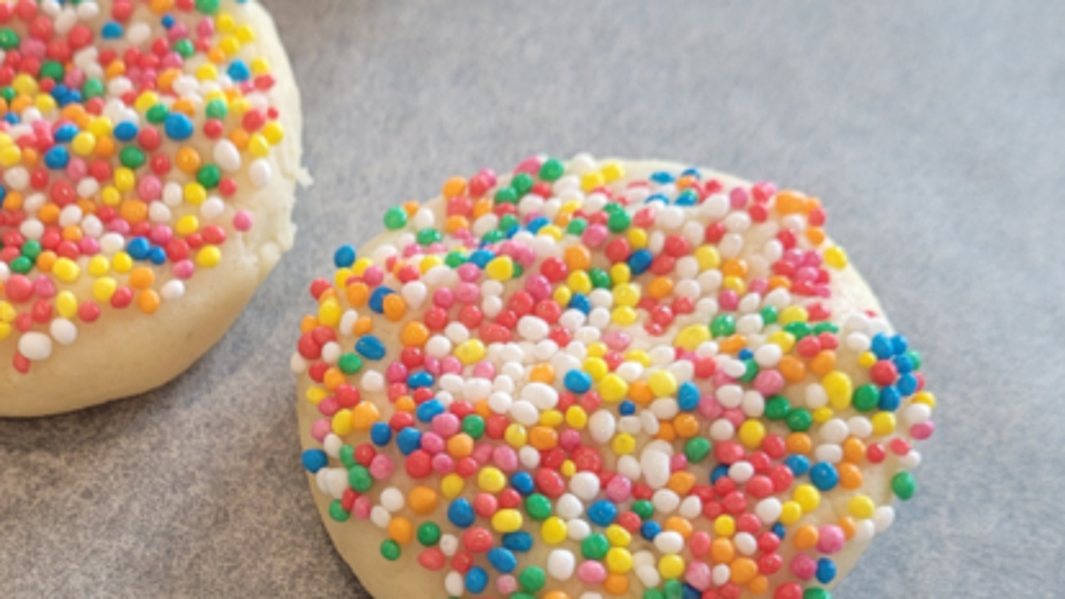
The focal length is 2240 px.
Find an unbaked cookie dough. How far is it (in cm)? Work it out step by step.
Position in the image: (605, 420)
Opposite edges: (302, 425), (929, 410)
Size in pixels = √((929 − 302)² + (425 − 410)²) = 627 px
Physical size ≈ 4.6 cm
Depth = focal length × physical size ÷ size in pixels = 2240 × 4.6 ÷ 627 = 16.4 cm
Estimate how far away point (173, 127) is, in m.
0.17
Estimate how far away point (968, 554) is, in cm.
17.5
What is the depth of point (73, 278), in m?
0.17
